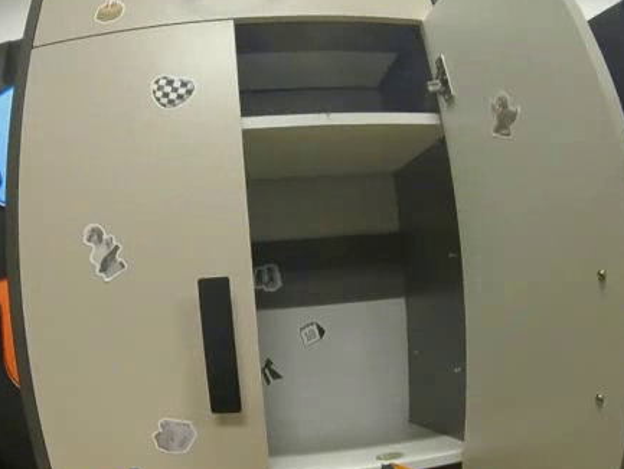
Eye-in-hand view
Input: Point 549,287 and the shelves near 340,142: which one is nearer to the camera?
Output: Point 549,287.
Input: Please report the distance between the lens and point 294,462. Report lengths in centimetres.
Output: Roughly 51.2 cm.
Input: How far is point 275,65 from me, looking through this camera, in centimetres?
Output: Roughly 64.8 cm.
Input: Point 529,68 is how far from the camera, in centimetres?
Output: Roughly 33.9 cm.
